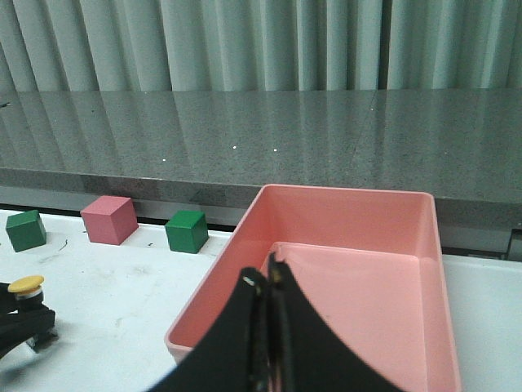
Q1. If the image were rotated 180 degrees, which side of the pink cube @ [109, 218] would the green cube @ [188, 232] be on, right or left?
A1. left

Q2. Starting at the middle of the photo, does the path to the pink bin @ [360, 248] head away from or towards the right border?
A2. towards

Q3. If my eyes are on the green cube @ [188, 232] and I'm where the camera is, should I glance right or left to spot the pink cube @ [109, 218]?
A3. left

